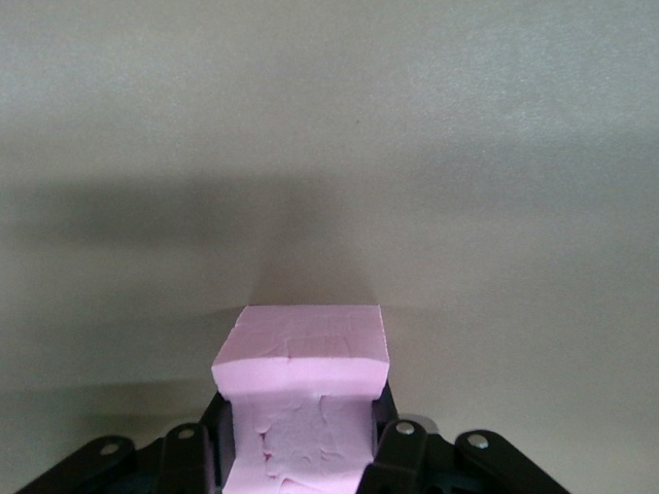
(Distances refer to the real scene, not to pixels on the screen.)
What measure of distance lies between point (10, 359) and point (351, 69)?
0.712 ft

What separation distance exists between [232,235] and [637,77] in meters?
0.180

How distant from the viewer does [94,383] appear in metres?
0.201

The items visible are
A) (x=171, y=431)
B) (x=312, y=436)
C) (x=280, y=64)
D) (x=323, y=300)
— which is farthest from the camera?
(x=323, y=300)

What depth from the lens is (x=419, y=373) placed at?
19.4cm

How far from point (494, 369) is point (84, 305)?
0.201 metres

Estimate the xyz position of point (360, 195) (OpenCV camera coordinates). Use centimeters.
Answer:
(1.3, -2.3, 17.3)

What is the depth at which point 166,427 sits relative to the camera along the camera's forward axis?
20.5 cm

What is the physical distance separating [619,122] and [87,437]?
295 mm

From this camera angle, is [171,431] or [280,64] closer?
[171,431]

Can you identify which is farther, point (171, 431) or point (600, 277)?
point (600, 277)

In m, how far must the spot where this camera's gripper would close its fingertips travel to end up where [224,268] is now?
0.067

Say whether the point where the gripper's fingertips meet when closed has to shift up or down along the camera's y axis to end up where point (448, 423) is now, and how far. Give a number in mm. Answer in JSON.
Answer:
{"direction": "down", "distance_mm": 29}

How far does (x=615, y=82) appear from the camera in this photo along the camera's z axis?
159mm

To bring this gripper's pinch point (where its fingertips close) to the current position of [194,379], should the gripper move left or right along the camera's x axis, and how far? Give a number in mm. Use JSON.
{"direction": "left", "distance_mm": 58}

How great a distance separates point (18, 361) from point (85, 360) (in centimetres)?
3.6

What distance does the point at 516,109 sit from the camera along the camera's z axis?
0.163 meters

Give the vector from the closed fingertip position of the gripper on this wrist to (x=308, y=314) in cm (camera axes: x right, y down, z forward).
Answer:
(0.1, -3.1, 1.0)

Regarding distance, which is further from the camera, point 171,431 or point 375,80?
point 375,80

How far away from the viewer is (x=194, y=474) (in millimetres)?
90

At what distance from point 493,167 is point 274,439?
13.8 cm

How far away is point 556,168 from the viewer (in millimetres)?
168

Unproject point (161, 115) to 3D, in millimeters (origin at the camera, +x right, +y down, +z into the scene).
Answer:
(-72, -56, 168)

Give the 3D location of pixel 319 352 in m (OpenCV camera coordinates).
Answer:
(-0.004, 0.035, 0.135)

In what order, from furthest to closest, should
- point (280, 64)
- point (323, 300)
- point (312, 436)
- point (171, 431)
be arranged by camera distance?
1. point (323, 300)
2. point (280, 64)
3. point (312, 436)
4. point (171, 431)

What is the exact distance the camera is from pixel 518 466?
9.6cm

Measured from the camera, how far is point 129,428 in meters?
0.207
